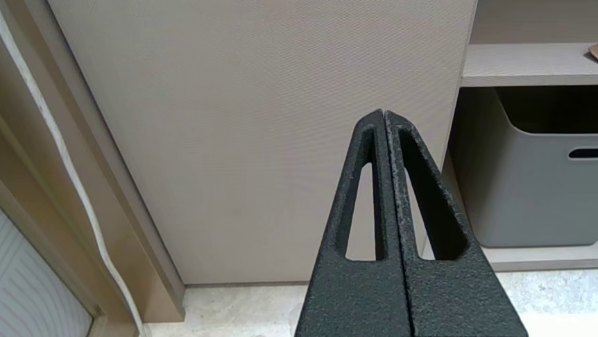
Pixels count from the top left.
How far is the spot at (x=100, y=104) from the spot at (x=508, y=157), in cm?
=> The distance is about 53.0 cm.
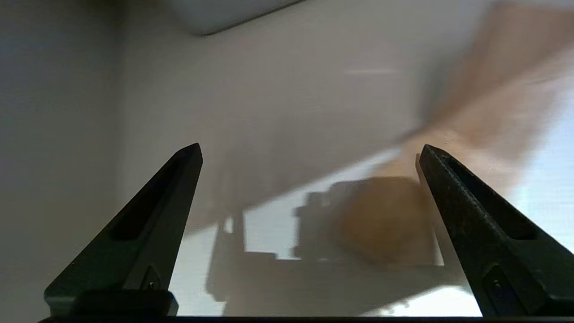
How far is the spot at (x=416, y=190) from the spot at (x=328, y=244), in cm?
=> The distance is about 5.4 cm.
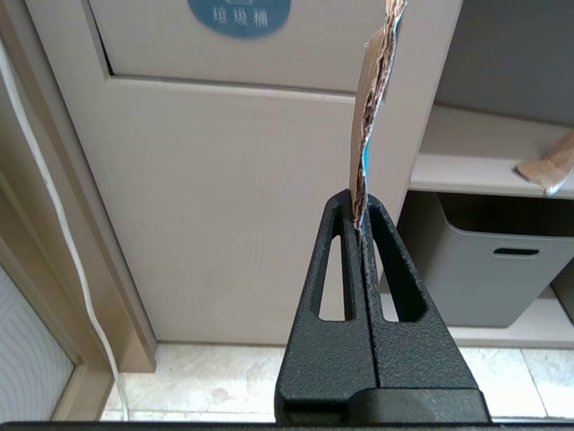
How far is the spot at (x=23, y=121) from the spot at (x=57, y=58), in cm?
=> The distance is about 7.6 cm.
